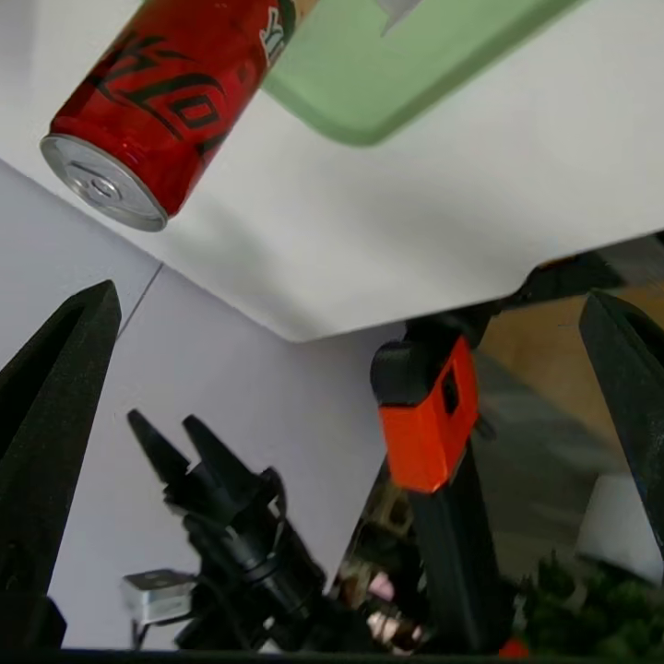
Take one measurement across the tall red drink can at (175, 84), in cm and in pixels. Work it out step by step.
Physical size ≈ 5.2 cm
Opposite edges: (113, 43), (234, 123)
Size in the image = √((234 − 113)² + (123 − 43)²) = 145 px
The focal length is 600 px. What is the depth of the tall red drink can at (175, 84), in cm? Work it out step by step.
Depth = focal length × physical size ÷ size in the image = 600 × 5.2 ÷ 145 = 21.5 cm
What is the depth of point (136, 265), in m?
0.747
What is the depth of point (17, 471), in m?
0.075
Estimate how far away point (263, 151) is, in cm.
43.3
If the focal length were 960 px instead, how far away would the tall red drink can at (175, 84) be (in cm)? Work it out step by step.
Depth = focal length × physical size ÷ size in the image = 960 × 5.2 ÷ 145 = 34.4 cm
